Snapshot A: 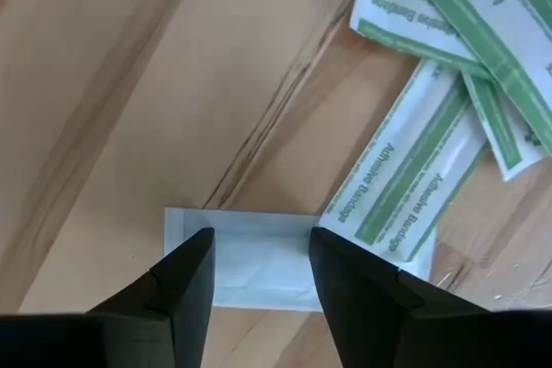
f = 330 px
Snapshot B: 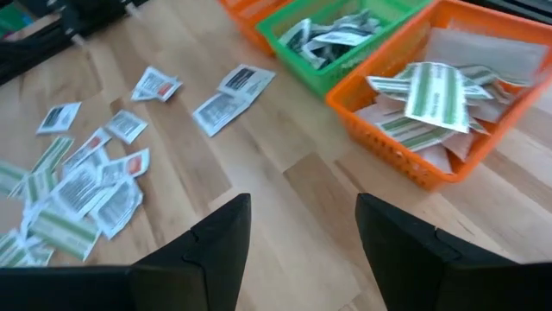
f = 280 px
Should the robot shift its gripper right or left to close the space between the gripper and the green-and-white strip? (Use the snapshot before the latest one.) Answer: right
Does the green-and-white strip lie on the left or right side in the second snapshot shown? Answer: left
